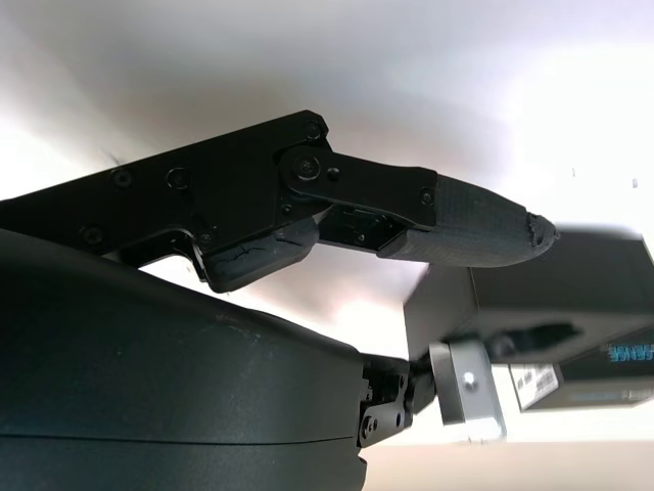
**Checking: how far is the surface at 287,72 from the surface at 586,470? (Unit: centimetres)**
Approx. 115.9 cm.

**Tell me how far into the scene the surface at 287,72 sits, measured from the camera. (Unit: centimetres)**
Approx. 11.4 cm.

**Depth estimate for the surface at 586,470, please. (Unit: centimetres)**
Approx. 92.7 cm.

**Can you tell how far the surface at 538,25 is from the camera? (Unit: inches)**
Approx. 4.1 in.

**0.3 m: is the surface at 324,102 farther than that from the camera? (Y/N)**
N.

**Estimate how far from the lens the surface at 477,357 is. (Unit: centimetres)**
Approx. 17.9 cm.

